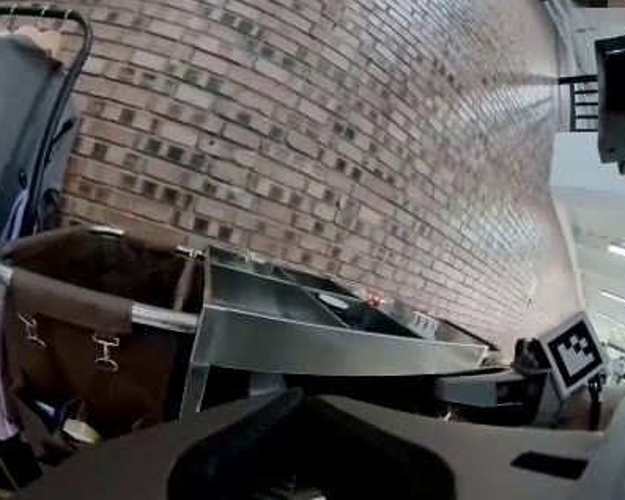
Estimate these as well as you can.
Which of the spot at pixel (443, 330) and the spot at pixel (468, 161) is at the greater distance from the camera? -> My answer is the spot at pixel (468, 161).
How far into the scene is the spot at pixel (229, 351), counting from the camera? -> That's 26.1 cm.
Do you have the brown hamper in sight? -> Yes.
